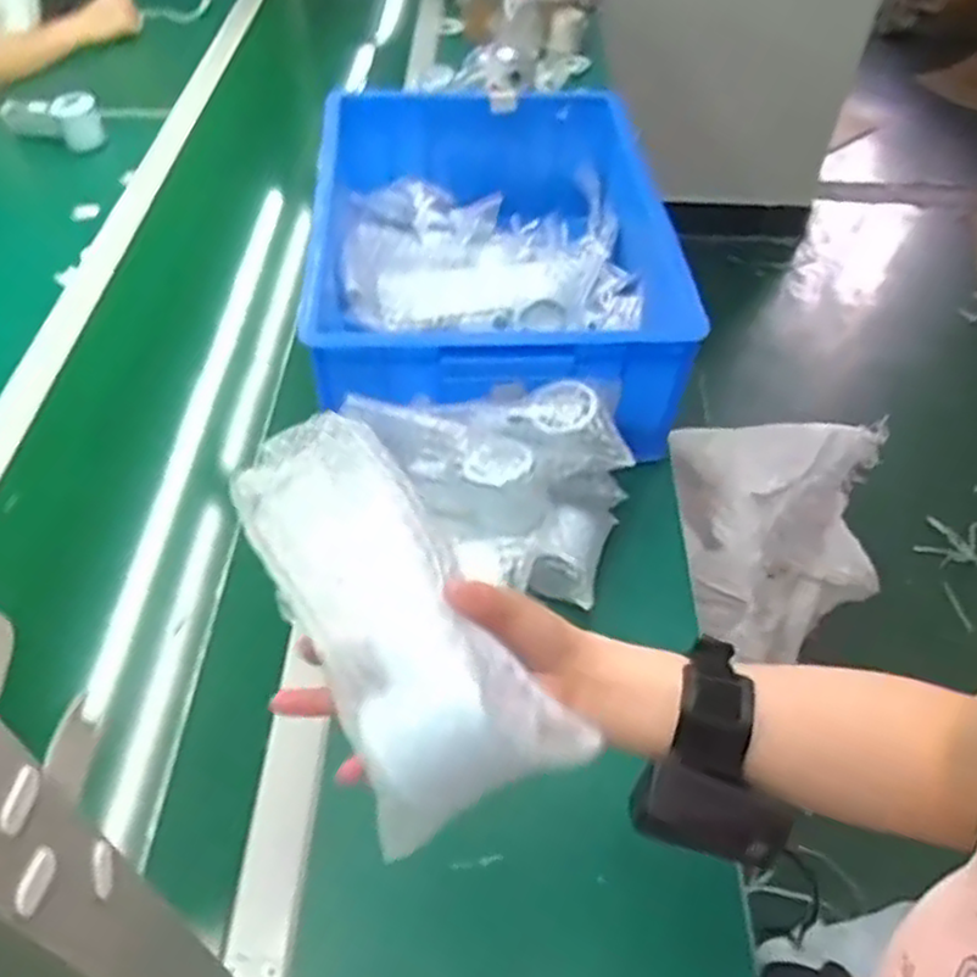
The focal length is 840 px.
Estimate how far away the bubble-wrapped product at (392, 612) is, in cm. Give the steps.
Edges: (296, 425), (491, 793)
True size ~ 18.6 cm
Apparent size = sqrt((491 - 296)**2 + (793 - 425)**2) = 416 px
Distance = focal length * true size / apparent size = 840 * 18.6 / 416 = 37.6 cm
